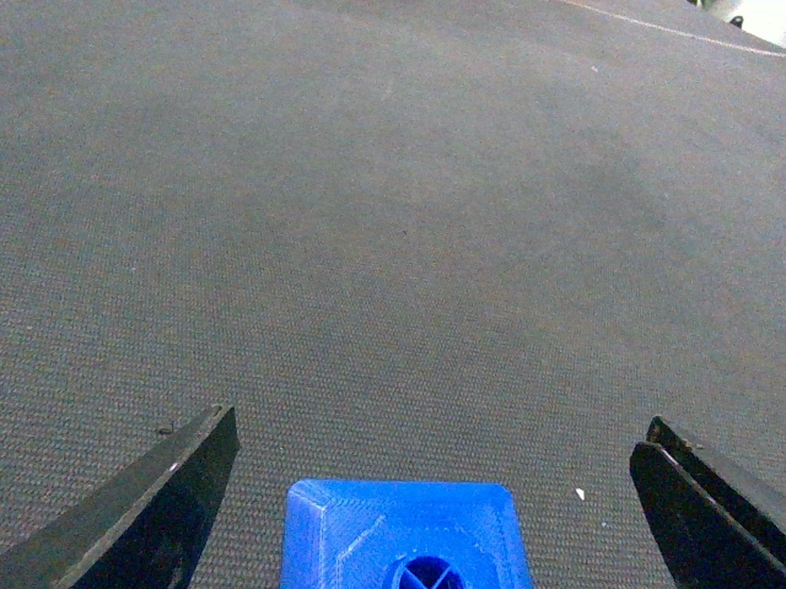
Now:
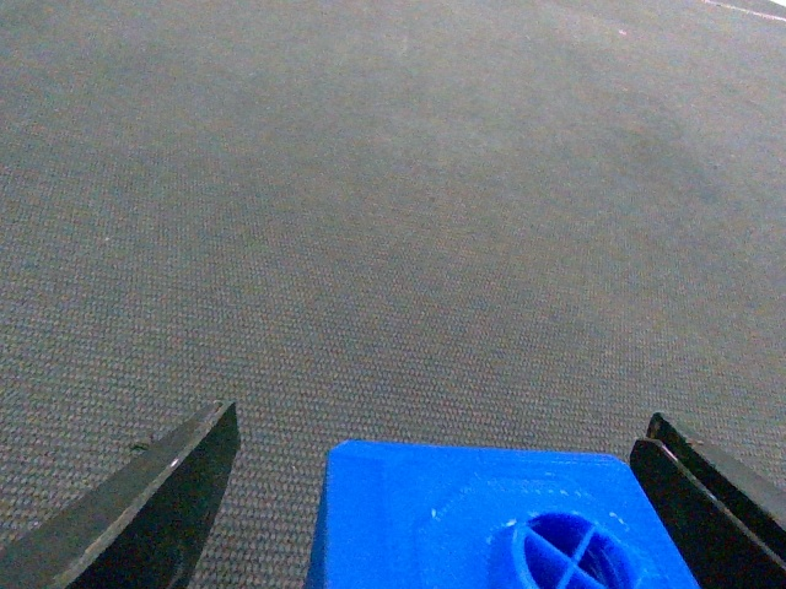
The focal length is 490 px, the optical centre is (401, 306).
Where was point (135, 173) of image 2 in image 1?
[154, 213]
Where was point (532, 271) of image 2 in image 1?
[486, 294]
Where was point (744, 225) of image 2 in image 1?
[682, 251]
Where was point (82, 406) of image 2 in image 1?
[119, 401]
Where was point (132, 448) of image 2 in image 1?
[157, 433]
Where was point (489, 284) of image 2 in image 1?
[448, 304]
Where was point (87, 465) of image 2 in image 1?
[125, 445]
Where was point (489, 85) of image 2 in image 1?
[463, 125]
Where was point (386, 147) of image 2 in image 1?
[367, 186]
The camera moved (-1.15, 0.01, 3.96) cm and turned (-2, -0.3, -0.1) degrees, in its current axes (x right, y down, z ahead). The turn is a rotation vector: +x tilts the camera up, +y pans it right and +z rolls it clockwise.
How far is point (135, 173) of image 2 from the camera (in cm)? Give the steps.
Same point in image 1: (154, 213)
Lens distortion: small
With the camera's turn undone = (154, 213) rotated by (2, 0.3, 0.1) degrees = (156, 195)
Disparity in y = 195 − 173 = 22 px
Pixels from centre = 195 − 306 = -111 px
Depth = (focal length × move down − pixels from centre × move ahead) / disparity = (490 × 0.01 − (-111) × 3.96) / 22 = (4.9 − (-439.56)) / 22 = 444.46 / 22 = 20.2 cm
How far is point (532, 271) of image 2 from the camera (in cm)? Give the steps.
Same point in image 1: (486, 294)
Lens distortion: small
With the camera's turn undone = (486, 294) rotated by (2, 0.3, 0.1) degrees = (489, 277)
Disparity in x = 489 − 532 = -43 px
Pixels from centre = 489 − 401 = 88 px
Depth = (focal length × move right − pixels from centre × move ahead) / disparity = (490 × (-1.15) − 88 × 3.96) / (-43) = (-563.5 − 348.48) / (-43) = -911.98 / (-43) = 21.2 cm
